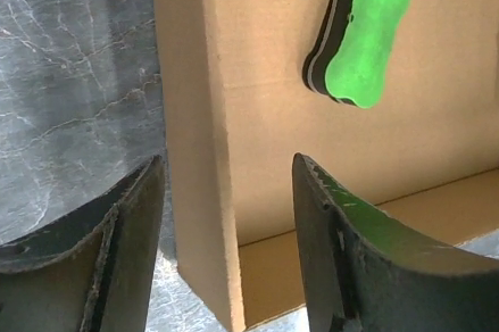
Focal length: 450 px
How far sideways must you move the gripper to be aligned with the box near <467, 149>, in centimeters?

Maybe 16.0 cm to the right.

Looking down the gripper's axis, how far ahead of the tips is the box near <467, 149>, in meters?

0.090 m from the fingertips.

